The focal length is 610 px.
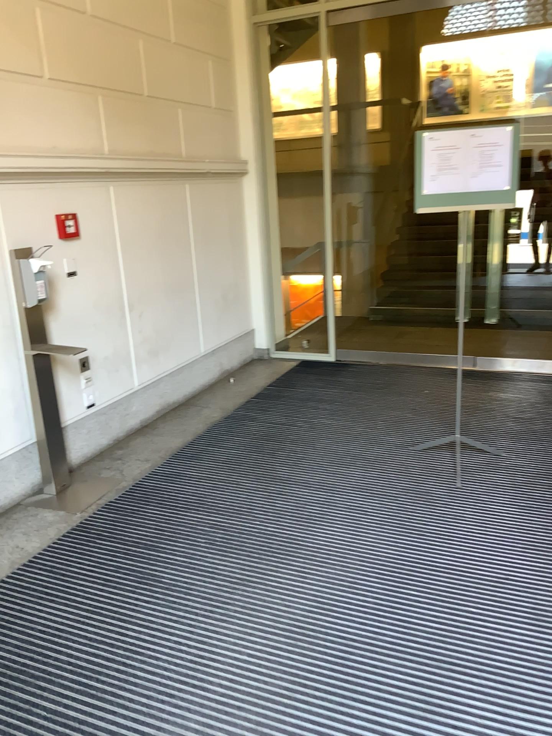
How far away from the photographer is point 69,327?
11.8 feet

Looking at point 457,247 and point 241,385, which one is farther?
point 241,385

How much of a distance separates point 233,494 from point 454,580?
1257 mm

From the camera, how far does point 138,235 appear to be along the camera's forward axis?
410cm

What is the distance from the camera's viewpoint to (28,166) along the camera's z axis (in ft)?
10.4

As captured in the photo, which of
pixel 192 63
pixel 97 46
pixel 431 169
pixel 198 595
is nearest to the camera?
pixel 198 595

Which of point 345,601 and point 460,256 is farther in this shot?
point 460,256

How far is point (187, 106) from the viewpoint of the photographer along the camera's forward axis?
4.56 meters

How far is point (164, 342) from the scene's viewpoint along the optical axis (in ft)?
14.6

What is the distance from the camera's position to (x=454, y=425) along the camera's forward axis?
338cm

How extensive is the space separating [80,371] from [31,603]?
5.05ft

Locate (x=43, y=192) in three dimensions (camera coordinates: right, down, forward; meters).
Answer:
(-1.25, -0.90, 3.31)

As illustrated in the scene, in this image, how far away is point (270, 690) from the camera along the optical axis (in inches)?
78.4

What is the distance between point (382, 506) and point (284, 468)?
690 mm

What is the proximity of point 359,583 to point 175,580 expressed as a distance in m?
0.76

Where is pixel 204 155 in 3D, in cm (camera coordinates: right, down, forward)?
(-55, -160, 478)

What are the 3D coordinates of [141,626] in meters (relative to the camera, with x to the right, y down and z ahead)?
(-0.50, 1.00, 2.30)

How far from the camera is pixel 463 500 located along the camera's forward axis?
3.08 m

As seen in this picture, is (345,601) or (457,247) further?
(457,247)

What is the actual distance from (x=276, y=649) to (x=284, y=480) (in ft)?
4.28

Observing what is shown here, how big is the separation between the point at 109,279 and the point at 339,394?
1903 mm

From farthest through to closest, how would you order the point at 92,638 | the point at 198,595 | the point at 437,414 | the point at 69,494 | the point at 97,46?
the point at 437,414 > the point at 97,46 > the point at 69,494 > the point at 198,595 > the point at 92,638

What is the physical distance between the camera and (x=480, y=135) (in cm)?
301
